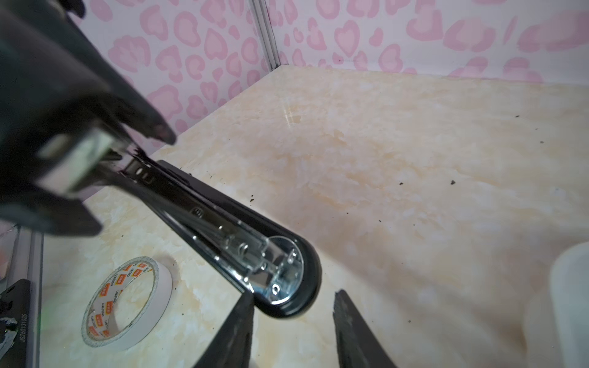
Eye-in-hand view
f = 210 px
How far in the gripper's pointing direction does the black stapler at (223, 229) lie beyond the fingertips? 0.020 meters
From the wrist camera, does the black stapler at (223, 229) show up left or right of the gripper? left
